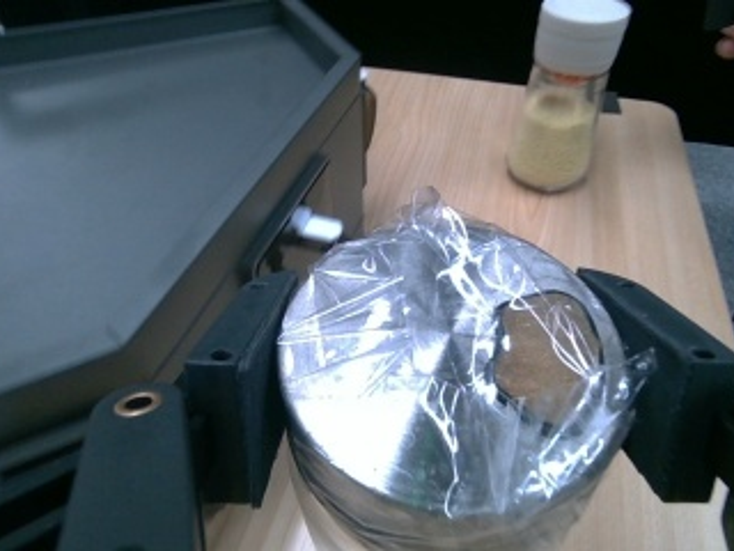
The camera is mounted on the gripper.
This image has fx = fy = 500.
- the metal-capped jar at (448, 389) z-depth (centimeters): 7.5
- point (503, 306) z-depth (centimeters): 8.2
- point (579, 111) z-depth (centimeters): 47.6
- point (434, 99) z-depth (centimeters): 68.8
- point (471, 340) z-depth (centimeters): 7.9
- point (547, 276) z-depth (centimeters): 8.7
